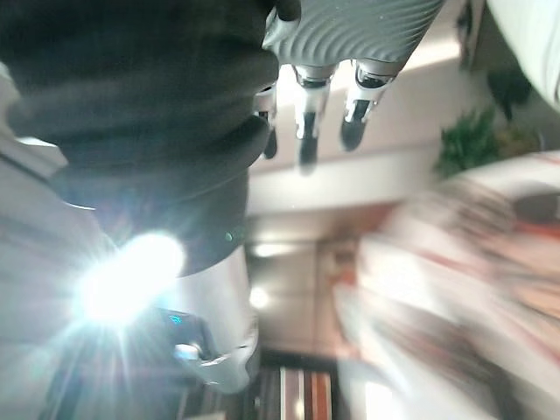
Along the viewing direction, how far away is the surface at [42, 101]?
5.0 cm
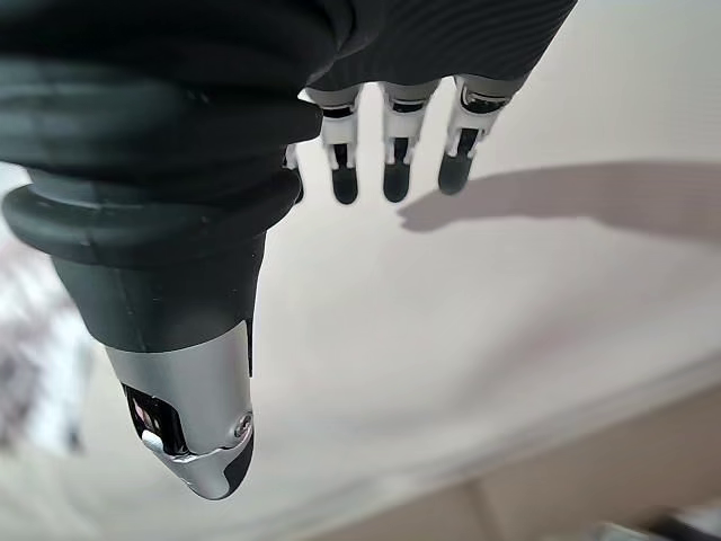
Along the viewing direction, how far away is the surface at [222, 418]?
7.5 cm
